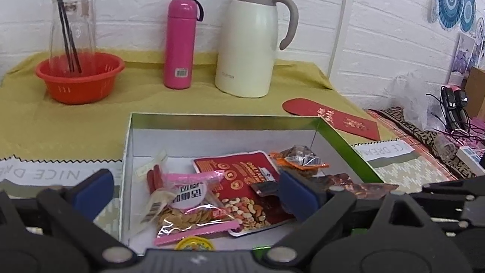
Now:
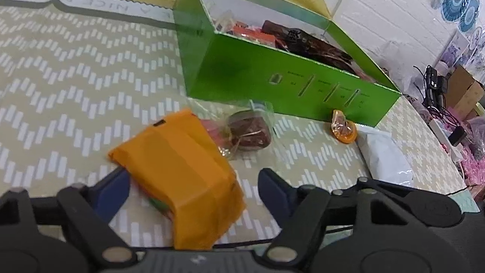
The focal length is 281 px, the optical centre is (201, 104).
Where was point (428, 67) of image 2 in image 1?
[442, 89]
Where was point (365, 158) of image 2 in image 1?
out of view
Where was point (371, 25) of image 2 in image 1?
[372, 69]
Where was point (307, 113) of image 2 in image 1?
out of view
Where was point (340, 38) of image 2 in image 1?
[330, 136]
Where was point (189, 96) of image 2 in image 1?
out of view
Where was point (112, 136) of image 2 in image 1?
out of view
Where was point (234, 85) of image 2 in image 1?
out of view
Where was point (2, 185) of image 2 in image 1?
out of view
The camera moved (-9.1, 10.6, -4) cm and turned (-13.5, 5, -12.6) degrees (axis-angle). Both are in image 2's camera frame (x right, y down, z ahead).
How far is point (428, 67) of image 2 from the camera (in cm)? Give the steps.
In image 1: (442, 89)
Lens distortion: too large to triangulate
Depth ≈ 91.5 cm
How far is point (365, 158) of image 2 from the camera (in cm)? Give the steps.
In image 1: out of view, so can't triangulate
Depth ≈ 27.4 cm
